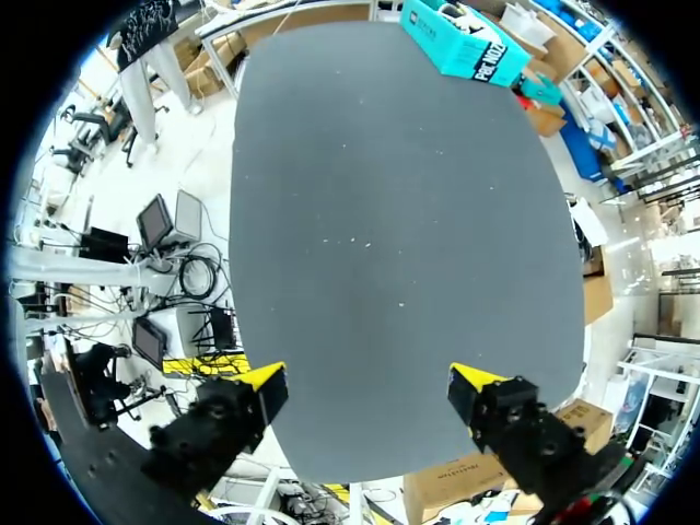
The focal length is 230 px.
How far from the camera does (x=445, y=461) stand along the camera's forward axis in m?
0.32

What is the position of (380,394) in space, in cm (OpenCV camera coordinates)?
(2.3, 17.3, 31.7)

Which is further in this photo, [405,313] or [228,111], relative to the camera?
[228,111]

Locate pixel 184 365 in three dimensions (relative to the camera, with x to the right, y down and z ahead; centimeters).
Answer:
(-104.5, 49.8, 95.6)

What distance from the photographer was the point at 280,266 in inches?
12.57

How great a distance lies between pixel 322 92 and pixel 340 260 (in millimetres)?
351

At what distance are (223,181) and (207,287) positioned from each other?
0.57 m

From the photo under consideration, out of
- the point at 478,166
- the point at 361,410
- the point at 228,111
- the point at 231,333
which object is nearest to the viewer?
the point at 361,410

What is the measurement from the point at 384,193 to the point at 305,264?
159 mm

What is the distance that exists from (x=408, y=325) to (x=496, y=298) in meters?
0.16

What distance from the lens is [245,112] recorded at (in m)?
0.33

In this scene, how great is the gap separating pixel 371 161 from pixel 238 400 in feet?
1.18

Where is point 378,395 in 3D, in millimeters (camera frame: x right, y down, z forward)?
(21, 175, 317)

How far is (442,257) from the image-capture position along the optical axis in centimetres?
33.1

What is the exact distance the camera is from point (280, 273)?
31.9cm

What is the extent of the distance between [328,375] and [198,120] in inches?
80.09

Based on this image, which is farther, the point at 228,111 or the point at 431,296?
the point at 228,111

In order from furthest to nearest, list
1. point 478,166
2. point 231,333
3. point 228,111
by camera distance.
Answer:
point 228,111
point 231,333
point 478,166

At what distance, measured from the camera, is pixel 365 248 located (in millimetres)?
326

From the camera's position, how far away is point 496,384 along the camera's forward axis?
7.1 centimetres

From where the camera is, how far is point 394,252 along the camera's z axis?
32.8cm

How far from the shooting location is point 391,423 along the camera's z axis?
12.41 inches

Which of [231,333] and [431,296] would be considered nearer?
[431,296]
